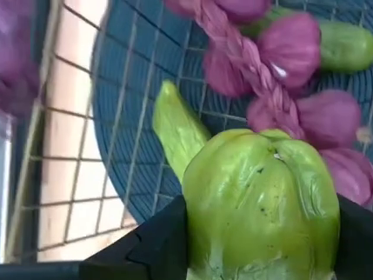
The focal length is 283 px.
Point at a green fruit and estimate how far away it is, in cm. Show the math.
Pixel: (261, 217)
Edges: (188, 221), (339, 221)
Size in the image = 339 - 188 = 151 px
Physical size ≈ 4.8 cm
Depth = focal length · physical size / size in the image = 283 · 4.8 / 151 = 9.0 cm
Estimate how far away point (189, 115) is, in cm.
22.4
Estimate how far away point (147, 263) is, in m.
0.061
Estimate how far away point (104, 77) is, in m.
0.285
